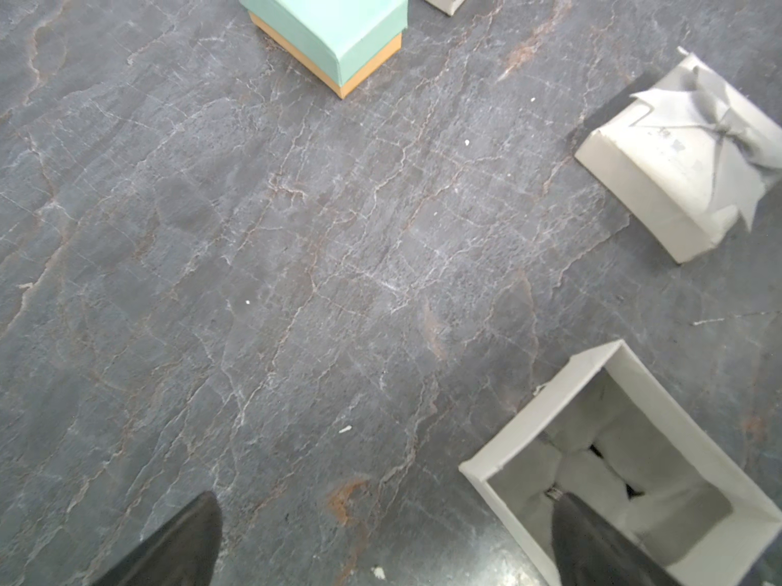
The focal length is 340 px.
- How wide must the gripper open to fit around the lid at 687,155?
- Roughly 2.9 inches.
